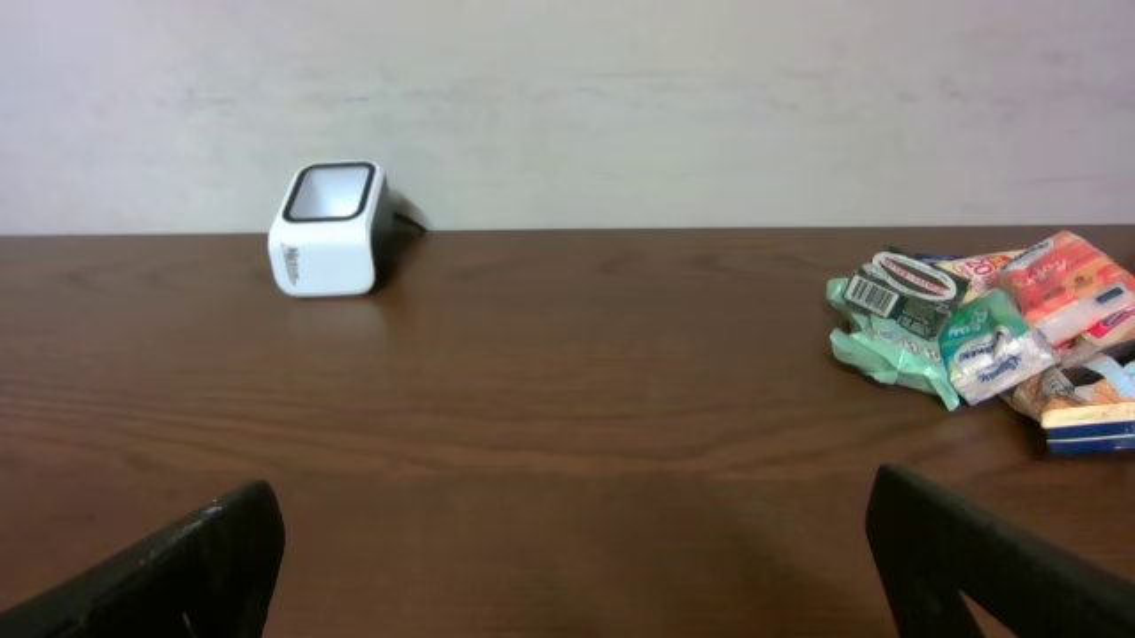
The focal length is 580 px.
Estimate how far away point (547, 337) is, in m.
0.44
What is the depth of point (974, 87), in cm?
54.2
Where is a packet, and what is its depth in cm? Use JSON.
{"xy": [892, 355], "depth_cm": 36.8}
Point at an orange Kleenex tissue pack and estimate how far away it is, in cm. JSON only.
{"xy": [1070, 286], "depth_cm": 35.3}
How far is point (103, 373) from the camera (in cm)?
42.3
